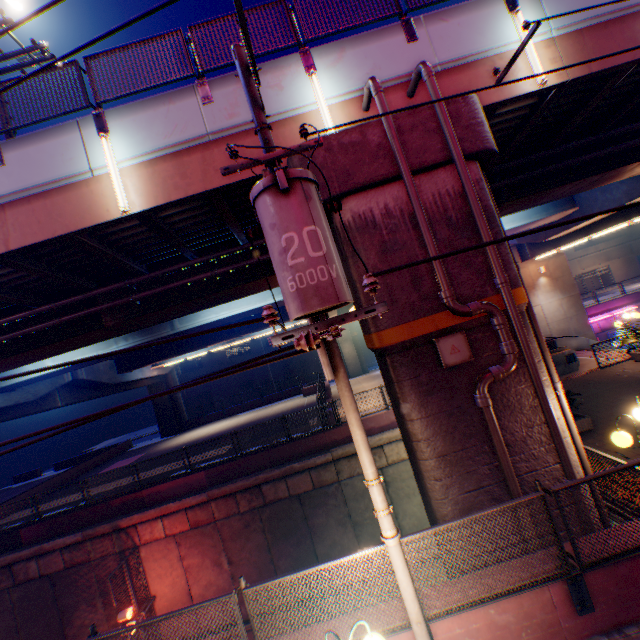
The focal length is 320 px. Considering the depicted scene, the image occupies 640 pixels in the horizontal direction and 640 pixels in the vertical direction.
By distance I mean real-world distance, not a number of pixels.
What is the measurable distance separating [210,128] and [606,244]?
63.0 metres

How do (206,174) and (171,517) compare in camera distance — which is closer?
(206,174)

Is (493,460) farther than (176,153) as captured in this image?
No

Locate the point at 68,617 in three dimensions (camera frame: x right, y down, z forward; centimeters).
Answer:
(-1157, 1369, 1473)

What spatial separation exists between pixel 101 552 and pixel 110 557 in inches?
18.7

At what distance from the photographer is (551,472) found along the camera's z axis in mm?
6223

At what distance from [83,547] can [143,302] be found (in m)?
13.0

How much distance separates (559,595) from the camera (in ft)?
15.3

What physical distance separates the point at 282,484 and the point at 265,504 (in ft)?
4.00

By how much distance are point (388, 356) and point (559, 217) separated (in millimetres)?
17543

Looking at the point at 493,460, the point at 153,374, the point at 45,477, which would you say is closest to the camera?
the point at 493,460

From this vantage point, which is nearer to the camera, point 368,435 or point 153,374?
point 368,435

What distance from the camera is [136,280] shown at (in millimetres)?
10344

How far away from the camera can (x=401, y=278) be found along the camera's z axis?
21.1 feet

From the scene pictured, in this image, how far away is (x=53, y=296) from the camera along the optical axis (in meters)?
10.7

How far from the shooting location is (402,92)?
7.48 metres

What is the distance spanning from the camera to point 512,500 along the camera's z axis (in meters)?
4.57

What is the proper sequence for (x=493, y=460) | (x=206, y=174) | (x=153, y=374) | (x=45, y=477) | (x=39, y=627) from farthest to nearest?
(x=45, y=477)
(x=153, y=374)
(x=39, y=627)
(x=206, y=174)
(x=493, y=460)

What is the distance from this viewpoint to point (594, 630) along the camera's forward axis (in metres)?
4.62

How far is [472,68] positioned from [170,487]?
19.1 meters

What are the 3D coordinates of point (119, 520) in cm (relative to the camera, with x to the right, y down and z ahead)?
(-926, 926, 1477)

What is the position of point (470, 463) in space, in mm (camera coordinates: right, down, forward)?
(2936, 2799, 6242)

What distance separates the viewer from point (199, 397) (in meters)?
52.1
